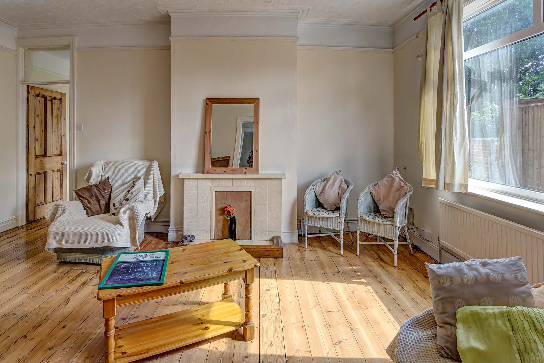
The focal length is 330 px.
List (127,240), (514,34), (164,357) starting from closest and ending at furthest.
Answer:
(164,357)
(514,34)
(127,240)

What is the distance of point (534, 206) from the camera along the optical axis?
7.41ft

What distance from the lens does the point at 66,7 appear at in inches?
150

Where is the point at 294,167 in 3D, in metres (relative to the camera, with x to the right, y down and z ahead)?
(0.27, -0.17, 4.02)

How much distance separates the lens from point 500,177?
2729 mm

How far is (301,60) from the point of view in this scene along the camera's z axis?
4.28 m

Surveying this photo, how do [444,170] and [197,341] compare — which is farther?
[444,170]

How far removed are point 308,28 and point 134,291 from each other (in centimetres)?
376

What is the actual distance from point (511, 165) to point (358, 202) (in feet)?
4.62

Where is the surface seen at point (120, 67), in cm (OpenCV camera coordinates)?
(-196, -148, 433)

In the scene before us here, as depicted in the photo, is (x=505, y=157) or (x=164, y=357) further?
(x=505, y=157)

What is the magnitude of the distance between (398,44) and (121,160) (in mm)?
3755

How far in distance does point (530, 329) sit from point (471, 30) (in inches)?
110

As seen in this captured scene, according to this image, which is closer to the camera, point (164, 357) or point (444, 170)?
point (164, 357)

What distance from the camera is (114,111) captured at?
4.36 meters

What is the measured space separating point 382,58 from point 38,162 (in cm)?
508

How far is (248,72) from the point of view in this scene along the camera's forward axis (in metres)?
3.97

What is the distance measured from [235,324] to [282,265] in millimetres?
1299

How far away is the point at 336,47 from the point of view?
4273mm

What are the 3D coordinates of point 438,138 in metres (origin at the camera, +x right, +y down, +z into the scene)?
(1.45, -0.37, 2.91)

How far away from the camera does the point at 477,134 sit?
2.97 meters

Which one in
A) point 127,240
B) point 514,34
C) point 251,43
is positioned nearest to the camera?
point 514,34

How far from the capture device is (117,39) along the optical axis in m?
4.30
